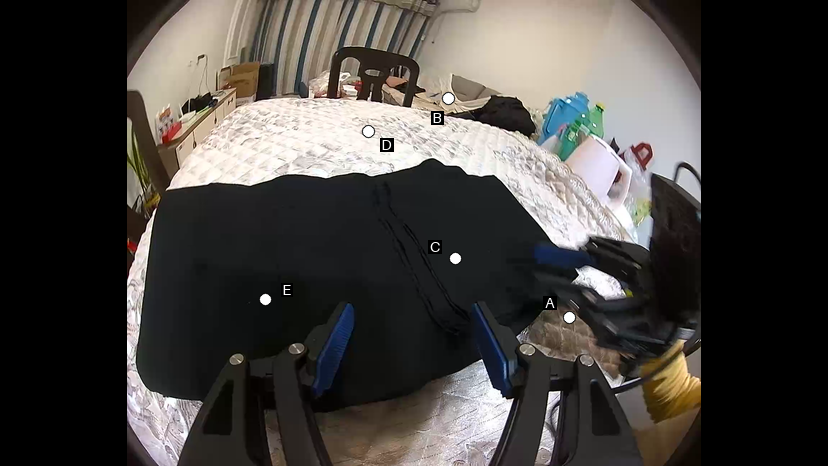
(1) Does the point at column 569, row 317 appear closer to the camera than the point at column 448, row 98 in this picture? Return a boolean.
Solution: true
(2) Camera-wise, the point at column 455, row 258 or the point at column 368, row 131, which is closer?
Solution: the point at column 455, row 258
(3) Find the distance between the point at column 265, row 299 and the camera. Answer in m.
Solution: approximately 0.118 m
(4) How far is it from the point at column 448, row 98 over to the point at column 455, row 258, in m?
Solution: approximately 2.799 m
